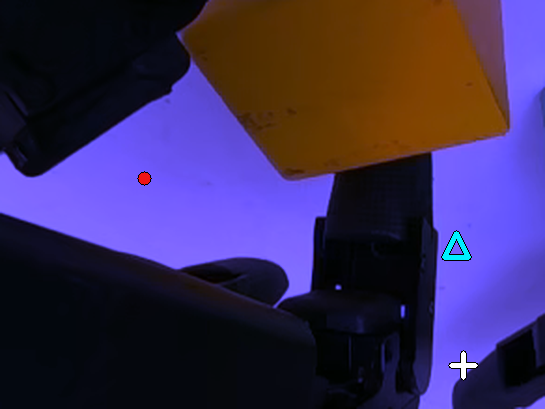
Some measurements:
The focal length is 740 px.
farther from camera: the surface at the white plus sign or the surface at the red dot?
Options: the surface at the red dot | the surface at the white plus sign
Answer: the surface at the white plus sign
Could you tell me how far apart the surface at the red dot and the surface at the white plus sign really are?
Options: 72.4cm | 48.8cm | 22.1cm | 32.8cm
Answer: 22.1cm
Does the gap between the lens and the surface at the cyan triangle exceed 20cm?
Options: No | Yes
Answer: Yes
